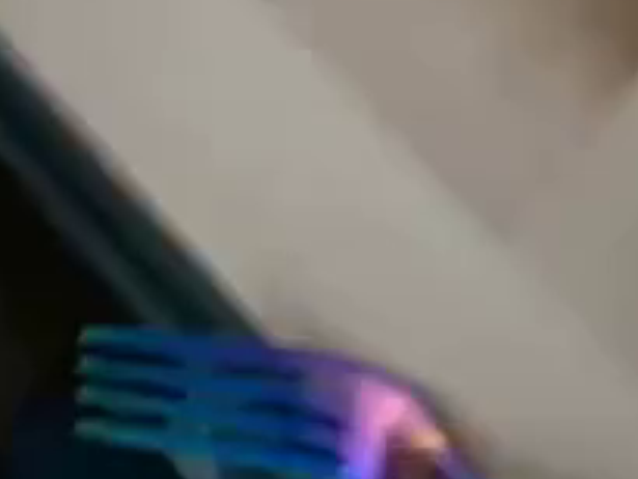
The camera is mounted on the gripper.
### What's the depth to pixel (549, 256)?
0.149 m.

### I'd like the distance from the camera to pixel (459, 440).
0.162 m.

### what is distance of pixel (427, 421) to the camera
0.163 m.

### how far apart pixel (580, 169) and pixel (427, 421)
0.049 m.

### What's the depth to pixel (496, 20)?
0.148 m.

### Depth to pixel (365, 293), please.
0.168 m.

